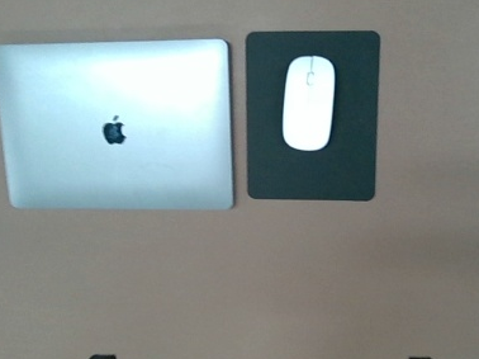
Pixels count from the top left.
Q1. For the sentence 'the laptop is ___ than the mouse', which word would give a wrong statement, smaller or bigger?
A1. Smaller.

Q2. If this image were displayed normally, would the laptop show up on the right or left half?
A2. Left.

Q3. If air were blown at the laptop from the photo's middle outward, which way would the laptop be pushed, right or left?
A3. Left.

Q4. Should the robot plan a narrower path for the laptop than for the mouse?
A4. No.

